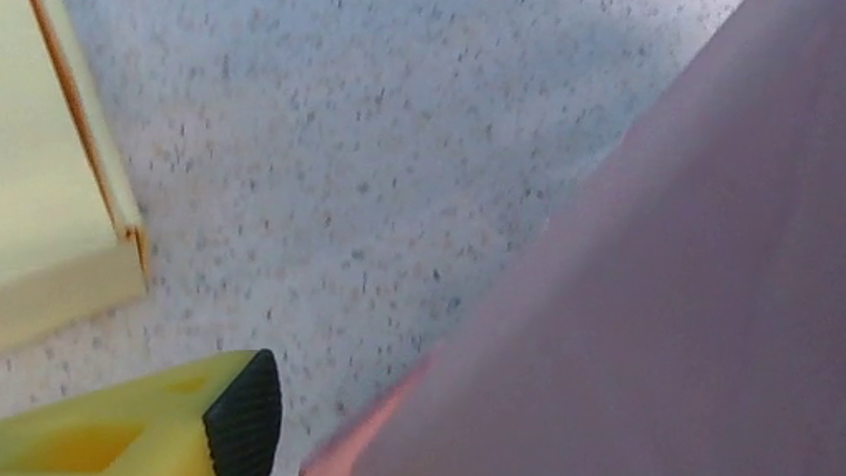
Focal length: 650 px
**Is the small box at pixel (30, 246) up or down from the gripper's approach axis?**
Down

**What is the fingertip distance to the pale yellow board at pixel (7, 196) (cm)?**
Approximately 13.3 cm

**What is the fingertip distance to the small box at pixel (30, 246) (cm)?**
Approximately 12.3 cm

